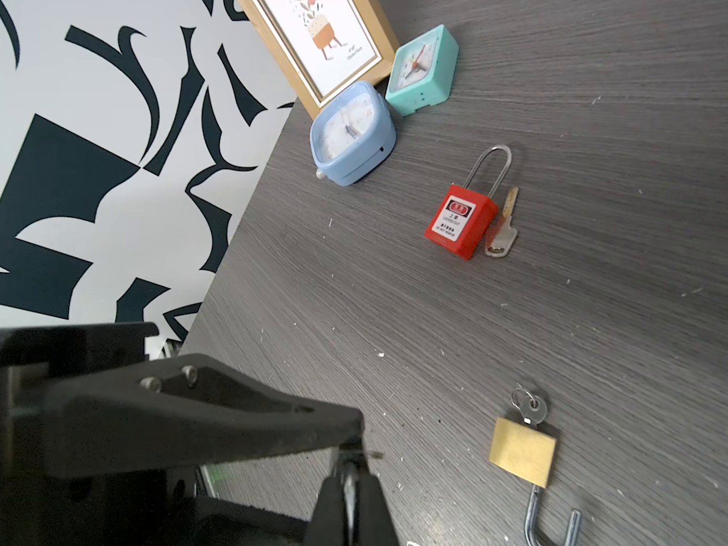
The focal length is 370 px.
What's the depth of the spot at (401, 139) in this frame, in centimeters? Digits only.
40
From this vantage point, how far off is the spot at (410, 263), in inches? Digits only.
13
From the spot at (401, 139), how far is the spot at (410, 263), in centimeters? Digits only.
14
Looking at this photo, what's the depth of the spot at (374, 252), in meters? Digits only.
0.37
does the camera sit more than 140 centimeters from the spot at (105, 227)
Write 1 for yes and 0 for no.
0
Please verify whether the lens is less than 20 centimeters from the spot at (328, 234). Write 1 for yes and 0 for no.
0
